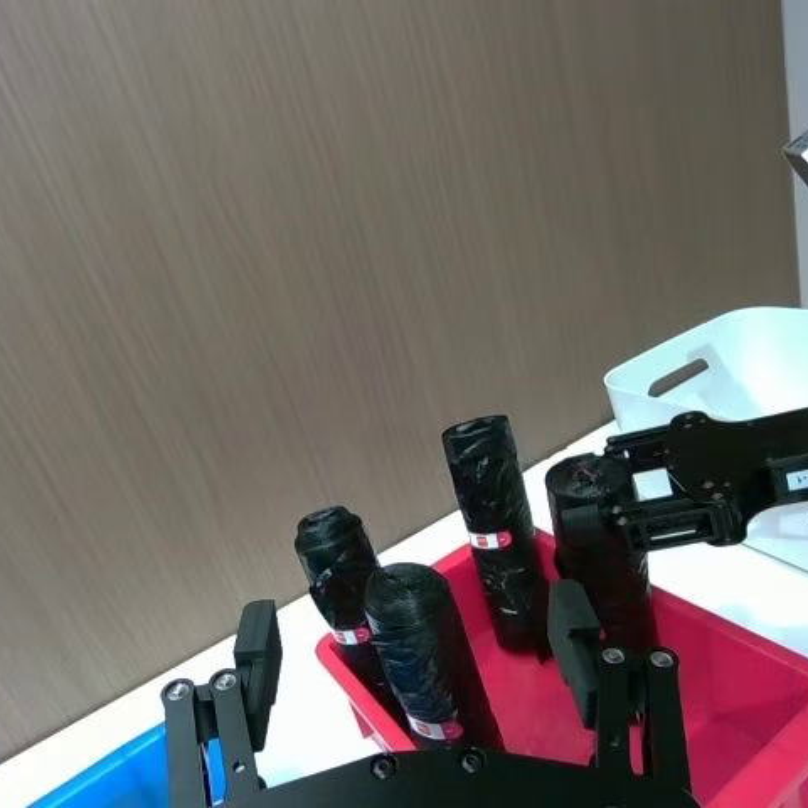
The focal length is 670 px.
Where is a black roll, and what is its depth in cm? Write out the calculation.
Location: (419, 638)
Opposite edges: (388, 676), (469, 648)
Apparent span = √((469 − 388)² + (676 − 648)²) = 86 px
Real span ≈ 4.1 cm
Depth = focal length × real span / apparent span = 670 × 4.1 / 86 = 31.9 cm
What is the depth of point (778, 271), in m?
0.832
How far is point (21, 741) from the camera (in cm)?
52.2
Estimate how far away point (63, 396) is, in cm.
49.2
